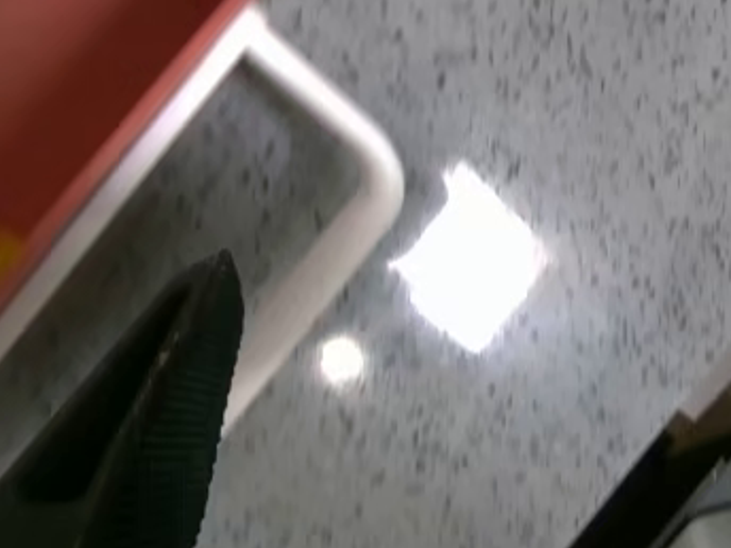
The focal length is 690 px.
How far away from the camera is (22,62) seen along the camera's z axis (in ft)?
0.563

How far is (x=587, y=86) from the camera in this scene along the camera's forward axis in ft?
0.665

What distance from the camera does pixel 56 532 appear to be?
3.23 inches

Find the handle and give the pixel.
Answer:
(311, 105)

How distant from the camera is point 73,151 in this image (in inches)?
6.94

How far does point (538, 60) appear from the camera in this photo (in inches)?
7.80

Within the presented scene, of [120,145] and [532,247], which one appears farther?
[532,247]

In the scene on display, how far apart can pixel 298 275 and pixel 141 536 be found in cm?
8.5

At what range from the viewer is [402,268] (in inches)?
7.98

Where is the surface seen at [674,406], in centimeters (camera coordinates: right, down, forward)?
(11.1, 4.8, 23.4)

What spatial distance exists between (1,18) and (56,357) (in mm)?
83

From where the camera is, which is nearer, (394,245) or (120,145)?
(120,145)

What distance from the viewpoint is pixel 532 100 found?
20.0 cm

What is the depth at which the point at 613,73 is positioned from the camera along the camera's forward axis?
204 millimetres

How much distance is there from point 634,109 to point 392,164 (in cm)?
9.6

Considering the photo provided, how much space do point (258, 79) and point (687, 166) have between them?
0.137 m

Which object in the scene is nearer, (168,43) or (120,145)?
(120,145)

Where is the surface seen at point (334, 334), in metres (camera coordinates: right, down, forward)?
(-0.008, 0.018, 0.202)
